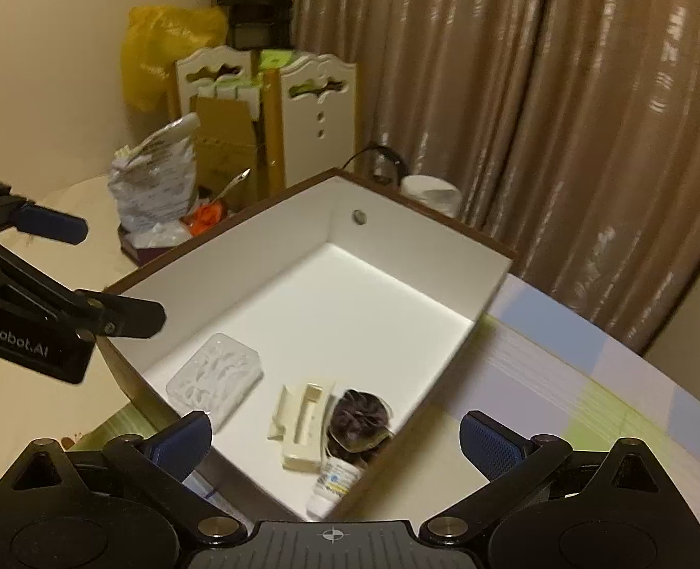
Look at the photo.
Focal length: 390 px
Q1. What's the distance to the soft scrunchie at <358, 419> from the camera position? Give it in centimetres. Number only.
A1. 31.1

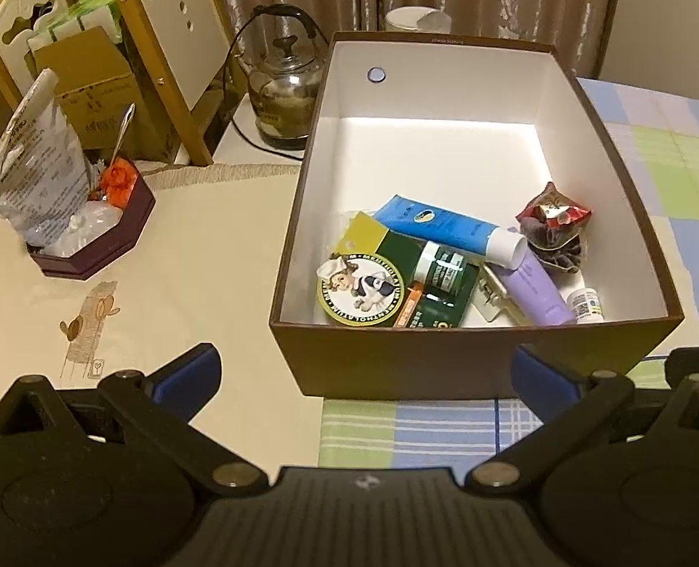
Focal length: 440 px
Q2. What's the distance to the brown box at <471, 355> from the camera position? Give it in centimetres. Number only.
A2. 24.7

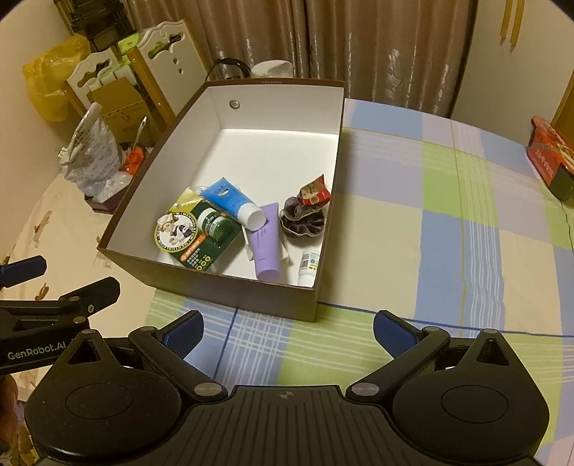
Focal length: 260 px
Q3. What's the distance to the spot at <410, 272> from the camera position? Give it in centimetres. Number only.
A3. 32.2

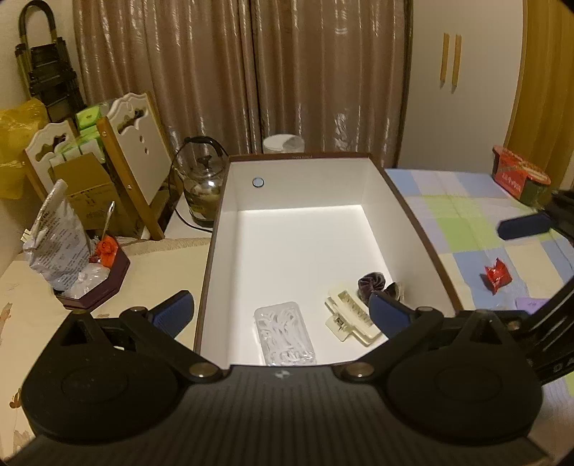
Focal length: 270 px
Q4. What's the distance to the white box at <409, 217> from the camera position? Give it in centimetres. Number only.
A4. 31.3

